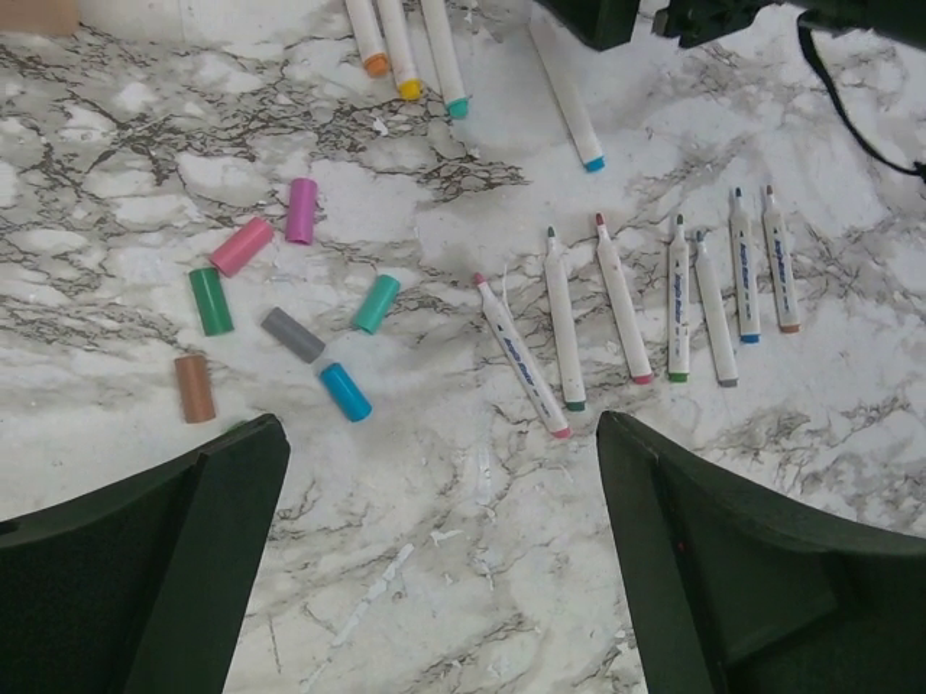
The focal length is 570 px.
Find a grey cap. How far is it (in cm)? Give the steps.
Pixel: (278, 324)
Endpoints: (267, 315), (318, 355)
Apparent size = sqrt((318 - 267)^2 + (355 - 315)^2) = 65 px
Actual size ≈ 3.0 cm
Distance = focal length * actual size / apparent size = 570 * 3.0 / 65 = 26.3 cm
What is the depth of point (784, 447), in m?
0.440
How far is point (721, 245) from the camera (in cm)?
40.4
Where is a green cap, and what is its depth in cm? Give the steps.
Pixel: (207, 285)
Endpoints: (202, 269), (220, 333)
Apparent size = sqrt((220 - 202)^2 + (333 - 269)^2) = 66 px
Actual size ≈ 3.0 cm
Distance = focal length * actual size / apparent size = 570 * 3.0 / 66 = 25.9 cm
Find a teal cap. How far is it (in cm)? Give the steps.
Pixel: (384, 289)
Endpoints: (362, 330), (391, 277)
Apparent size = sqrt((391 - 362)^2 + (330 - 277)^2) = 60 px
Actual size ≈ 3.1 cm
Distance = focal length * actual size / apparent size = 570 * 3.1 / 60 = 29.4 cm
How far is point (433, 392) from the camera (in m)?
0.313
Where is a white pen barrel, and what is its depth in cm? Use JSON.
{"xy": [442, 65], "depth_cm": 30.6}
